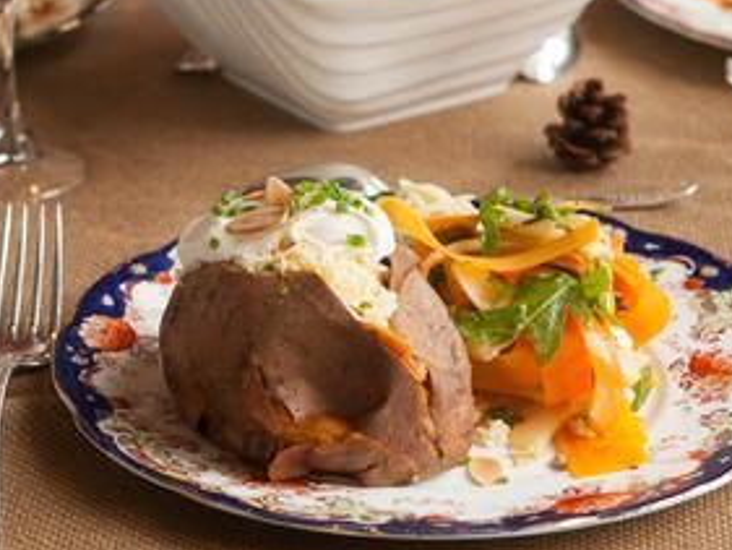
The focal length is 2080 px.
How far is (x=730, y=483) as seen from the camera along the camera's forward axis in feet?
3.09

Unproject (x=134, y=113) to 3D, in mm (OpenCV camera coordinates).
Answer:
(-157, -110, 1411)

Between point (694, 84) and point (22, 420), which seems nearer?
point (22, 420)

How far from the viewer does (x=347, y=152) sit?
1.34 metres

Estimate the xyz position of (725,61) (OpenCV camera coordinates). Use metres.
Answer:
(0.26, -0.15, 1.48)

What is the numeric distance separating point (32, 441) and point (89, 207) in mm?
304

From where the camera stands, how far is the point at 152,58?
151cm

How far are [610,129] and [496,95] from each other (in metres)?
0.14

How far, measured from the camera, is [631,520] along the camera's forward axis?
2.99 ft

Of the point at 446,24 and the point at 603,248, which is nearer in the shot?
the point at 603,248

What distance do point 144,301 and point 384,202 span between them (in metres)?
0.14

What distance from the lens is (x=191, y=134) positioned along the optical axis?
1.37 m

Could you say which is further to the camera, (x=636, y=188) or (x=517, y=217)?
(x=636, y=188)

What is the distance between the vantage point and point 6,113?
133 cm

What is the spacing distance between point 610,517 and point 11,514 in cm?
27

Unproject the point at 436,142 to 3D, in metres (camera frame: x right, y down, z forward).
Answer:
(0.05, -0.09, 1.35)

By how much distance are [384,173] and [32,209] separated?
0.72 feet

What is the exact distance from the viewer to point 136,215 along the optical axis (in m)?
1.25

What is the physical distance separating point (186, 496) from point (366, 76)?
471 mm

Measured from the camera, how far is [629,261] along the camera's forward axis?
1.02 metres

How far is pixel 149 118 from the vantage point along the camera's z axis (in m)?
1.40
